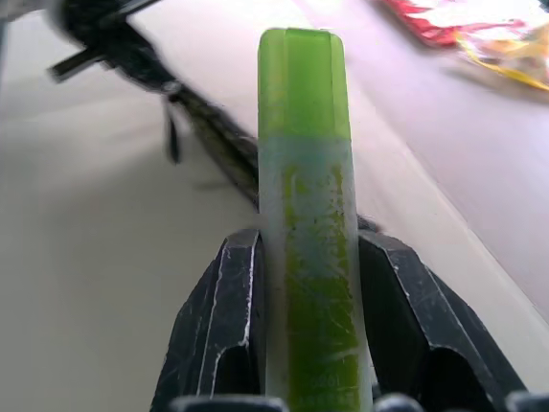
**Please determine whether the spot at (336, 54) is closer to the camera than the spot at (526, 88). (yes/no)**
Yes.

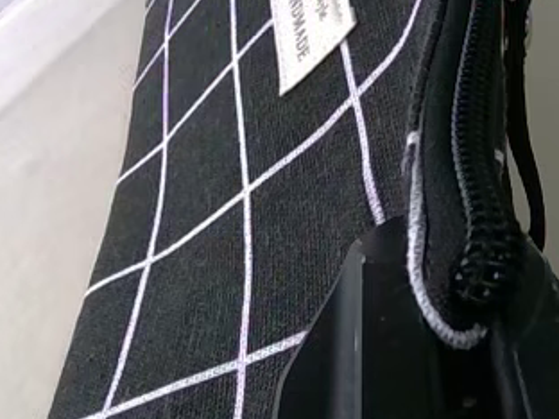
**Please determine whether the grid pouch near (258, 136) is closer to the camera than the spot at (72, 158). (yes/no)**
Yes.

